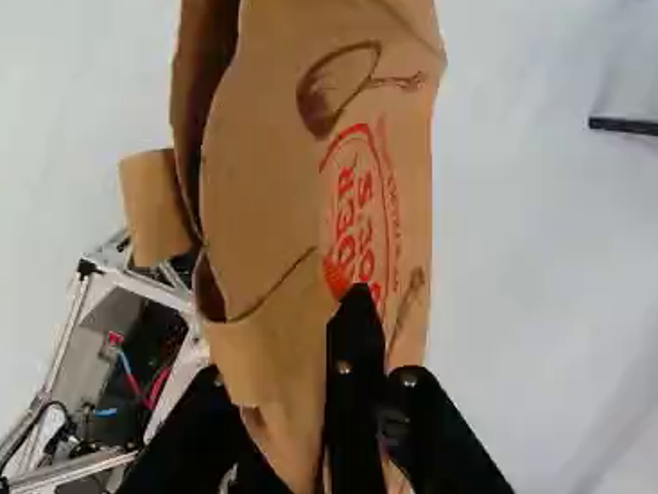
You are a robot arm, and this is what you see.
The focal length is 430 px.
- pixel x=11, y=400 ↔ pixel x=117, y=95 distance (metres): 1.009
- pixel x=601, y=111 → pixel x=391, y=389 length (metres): 1.211
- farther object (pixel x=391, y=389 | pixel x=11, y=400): pixel x=11, y=400
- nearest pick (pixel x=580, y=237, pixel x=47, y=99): pixel x=47, y=99
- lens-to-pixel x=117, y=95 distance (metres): 1.030
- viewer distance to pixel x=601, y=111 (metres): 1.064
